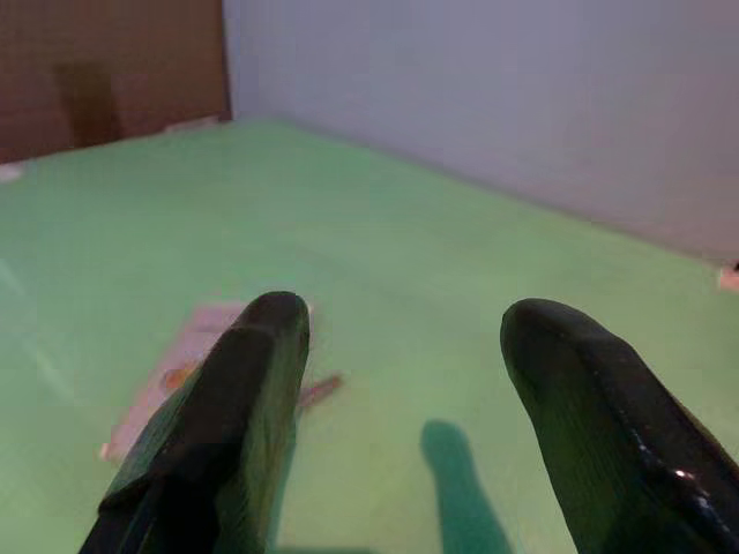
> Depth reading at the spot at pixel (522,321)? Write numbers in words.
Ninety-five millimetres
> What distance separates the tag at (185,359) from the camera? Write numbers in words.
One hundred ninety-five millimetres
> Compute the norm of the vector from the spot at pixel (382,262) to the tag at (185,359). Write numbers in words.
One hundred twenty-seven millimetres
> If I'm looking through this camera, how far away is the spot at pixel (516,196)? Write numbers in words.
Three hundred eighty-six millimetres
> The spot at pixel (382,262) is how far from the camera? Write numbers in words.
Two hundred seventy-nine millimetres
> the camera and the spot at pixel (204,375) less than 140 millimetres apart? Write 1 for yes and 0 for no.
1
> What's the distance to the spot at pixel (490,271) from the camera position? Write numbers in words.
Two hundred eighty-one millimetres
